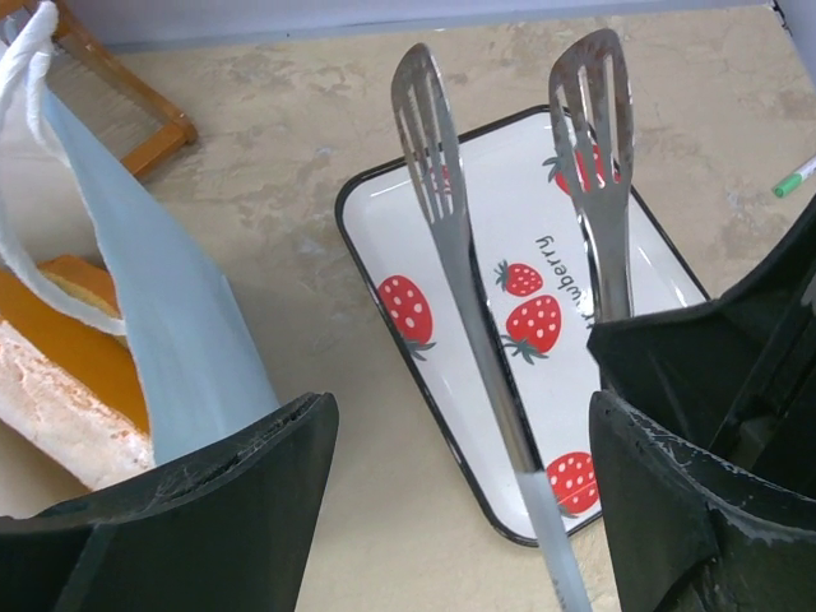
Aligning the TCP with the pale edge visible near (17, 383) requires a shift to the left.
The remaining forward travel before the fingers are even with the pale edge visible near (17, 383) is 6.6 cm.
